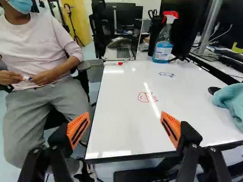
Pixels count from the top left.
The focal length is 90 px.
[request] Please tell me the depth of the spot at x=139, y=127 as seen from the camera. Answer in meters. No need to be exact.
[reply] approximately 0.24 m
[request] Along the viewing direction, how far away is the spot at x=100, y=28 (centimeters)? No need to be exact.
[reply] approximately 125 cm
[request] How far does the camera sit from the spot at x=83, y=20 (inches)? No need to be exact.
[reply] approximately 136 in
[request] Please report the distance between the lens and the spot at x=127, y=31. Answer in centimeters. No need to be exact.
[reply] approximately 190 cm
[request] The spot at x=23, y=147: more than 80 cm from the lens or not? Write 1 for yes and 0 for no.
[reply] 0
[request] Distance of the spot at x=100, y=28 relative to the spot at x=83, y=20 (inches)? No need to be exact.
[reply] approximately 126 in
